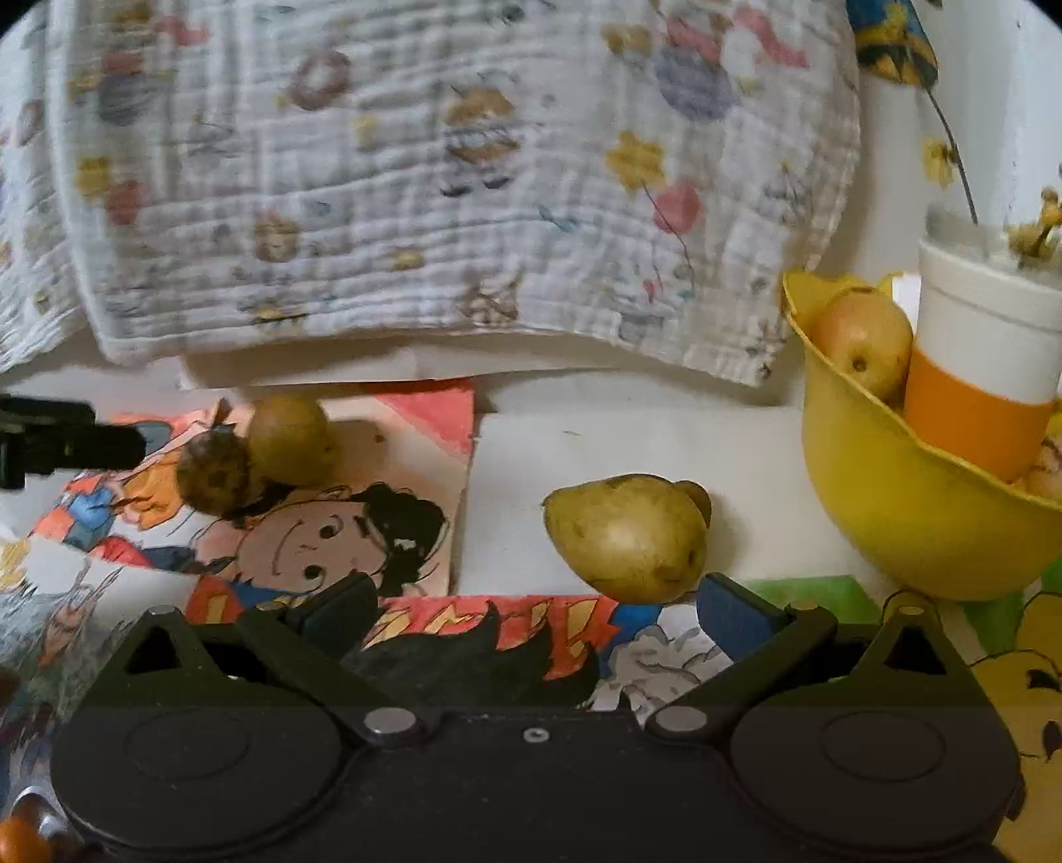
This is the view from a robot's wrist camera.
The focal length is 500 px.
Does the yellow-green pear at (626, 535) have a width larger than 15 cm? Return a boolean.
False
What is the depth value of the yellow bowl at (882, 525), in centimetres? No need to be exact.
17 cm.
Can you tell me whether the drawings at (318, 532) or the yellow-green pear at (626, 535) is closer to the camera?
The yellow-green pear.
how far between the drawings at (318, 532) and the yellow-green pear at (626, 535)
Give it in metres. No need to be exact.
0.17 m.
